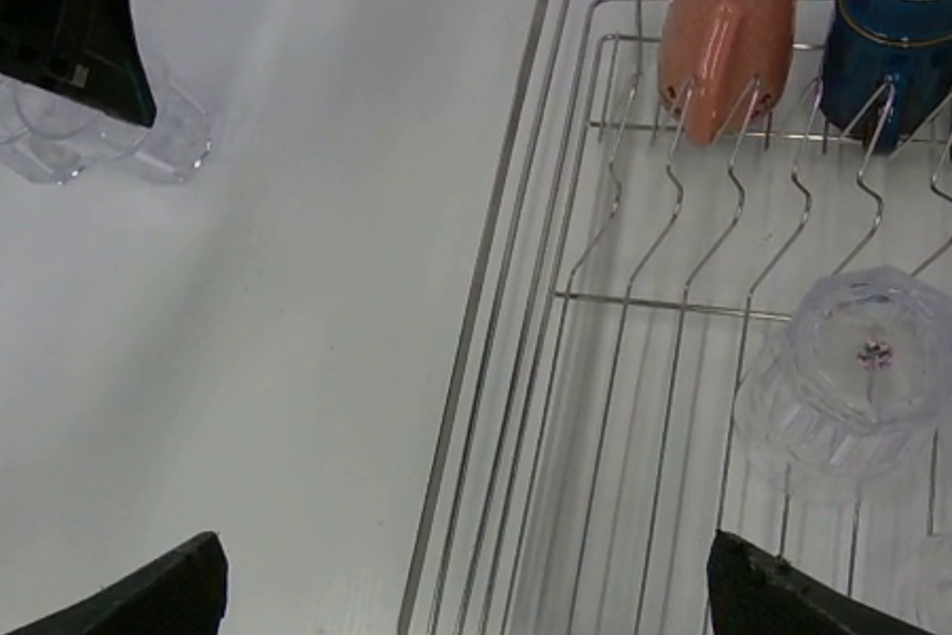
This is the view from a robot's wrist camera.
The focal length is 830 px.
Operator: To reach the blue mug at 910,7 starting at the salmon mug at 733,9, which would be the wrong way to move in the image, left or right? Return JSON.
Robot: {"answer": "left"}
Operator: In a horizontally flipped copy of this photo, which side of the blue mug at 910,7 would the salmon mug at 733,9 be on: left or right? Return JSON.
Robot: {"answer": "right"}
